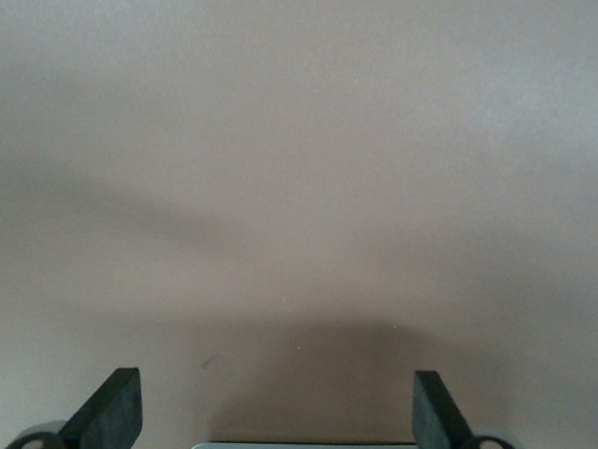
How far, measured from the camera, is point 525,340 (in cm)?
38.6

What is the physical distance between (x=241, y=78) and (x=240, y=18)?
41 mm

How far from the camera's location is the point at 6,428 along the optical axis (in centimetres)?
41.3

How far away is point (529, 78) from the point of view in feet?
1.09

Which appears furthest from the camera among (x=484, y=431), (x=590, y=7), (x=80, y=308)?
(x=484, y=431)

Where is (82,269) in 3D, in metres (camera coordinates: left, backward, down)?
(0.174, -0.374, 0.036)

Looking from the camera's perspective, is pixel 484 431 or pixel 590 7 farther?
pixel 484 431

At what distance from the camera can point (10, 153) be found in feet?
1.15

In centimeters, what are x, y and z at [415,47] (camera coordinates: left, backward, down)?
(-8.4, -32.9, -12.7)

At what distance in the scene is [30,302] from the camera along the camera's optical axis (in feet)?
1.25

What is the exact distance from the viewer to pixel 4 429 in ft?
1.36

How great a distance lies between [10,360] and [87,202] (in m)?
0.16

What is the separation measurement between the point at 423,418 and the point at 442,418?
21 millimetres

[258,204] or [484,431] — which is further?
[484,431]

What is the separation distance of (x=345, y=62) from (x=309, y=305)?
0.19m

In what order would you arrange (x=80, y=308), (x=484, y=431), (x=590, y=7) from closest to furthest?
1. (x=590, y=7)
2. (x=80, y=308)
3. (x=484, y=431)

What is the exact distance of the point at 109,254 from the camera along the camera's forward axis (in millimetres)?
371

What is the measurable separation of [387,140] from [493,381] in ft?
0.75

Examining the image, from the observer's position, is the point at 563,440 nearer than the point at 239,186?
No

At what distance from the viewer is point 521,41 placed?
0.33 meters

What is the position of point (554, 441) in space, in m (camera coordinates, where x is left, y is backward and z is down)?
(-0.230, -0.411, 0.195)

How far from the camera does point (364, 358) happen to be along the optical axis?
15.42 inches
